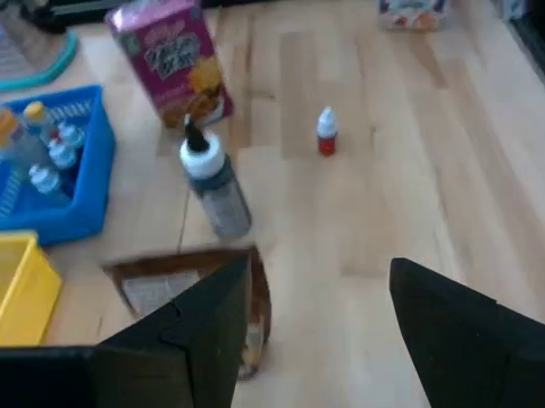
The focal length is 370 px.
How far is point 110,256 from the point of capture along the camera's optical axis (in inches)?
12.62

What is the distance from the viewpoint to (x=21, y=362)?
0.119 ft

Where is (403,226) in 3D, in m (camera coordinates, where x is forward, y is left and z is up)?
(0.297, -0.108, -0.018)

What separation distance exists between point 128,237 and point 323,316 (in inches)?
7.21

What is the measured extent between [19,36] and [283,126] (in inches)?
13.63

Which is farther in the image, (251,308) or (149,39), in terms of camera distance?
(149,39)

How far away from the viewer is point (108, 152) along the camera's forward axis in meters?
0.370

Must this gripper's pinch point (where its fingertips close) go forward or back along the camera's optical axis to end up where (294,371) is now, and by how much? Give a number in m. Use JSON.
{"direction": "forward", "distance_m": 0.139}

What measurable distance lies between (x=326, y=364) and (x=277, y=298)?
2.31 inches

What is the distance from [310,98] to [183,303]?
0.355m

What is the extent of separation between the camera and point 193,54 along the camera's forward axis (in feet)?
1.083

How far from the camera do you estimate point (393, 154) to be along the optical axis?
34.0 cm

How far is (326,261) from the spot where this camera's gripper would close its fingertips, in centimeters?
18.5

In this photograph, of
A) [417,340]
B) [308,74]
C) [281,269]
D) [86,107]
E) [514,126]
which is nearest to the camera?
[417,340]

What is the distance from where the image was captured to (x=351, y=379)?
9.44 inches

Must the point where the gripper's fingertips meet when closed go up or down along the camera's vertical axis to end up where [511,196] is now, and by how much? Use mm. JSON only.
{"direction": "up", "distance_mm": 26}

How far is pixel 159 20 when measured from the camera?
297 mm

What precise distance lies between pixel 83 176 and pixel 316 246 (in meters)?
0.195

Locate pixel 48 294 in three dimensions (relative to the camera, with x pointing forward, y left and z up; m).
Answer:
(0.290, 0.174, -0.070)

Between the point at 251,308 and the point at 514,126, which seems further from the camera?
the point at 514,126

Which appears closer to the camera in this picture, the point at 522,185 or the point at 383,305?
the point at 383,305

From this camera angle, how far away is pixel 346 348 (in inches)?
9.87

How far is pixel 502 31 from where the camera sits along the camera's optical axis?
16.44 inches

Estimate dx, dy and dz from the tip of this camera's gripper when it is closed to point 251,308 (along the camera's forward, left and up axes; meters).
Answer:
(0.090, 0.026, -0.037)

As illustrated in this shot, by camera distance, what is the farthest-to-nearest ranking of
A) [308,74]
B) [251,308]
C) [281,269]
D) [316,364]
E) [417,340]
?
[308,74]
[281,269]
[316,364]
[251,308]
[417,340]

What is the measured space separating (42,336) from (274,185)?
0.219 meters

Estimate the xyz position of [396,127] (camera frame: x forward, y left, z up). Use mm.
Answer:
(357, -122, 75)
